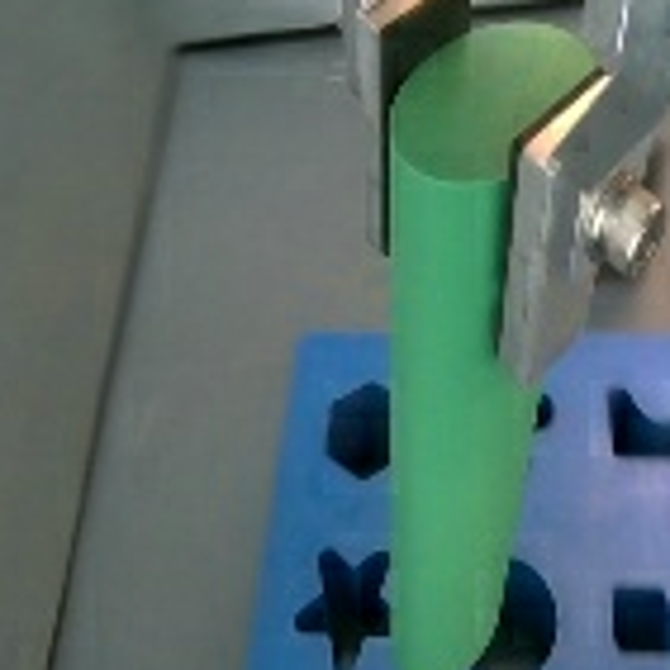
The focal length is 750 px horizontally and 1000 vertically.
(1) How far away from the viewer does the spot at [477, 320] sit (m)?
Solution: 0.135 m
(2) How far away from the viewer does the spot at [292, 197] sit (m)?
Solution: 0.527 m
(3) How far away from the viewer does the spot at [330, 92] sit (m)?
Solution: 0.583 m
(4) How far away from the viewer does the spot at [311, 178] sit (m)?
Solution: 0.535 m
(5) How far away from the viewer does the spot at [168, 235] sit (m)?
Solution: 0.526 m
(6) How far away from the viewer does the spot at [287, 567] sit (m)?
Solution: 0.327 m
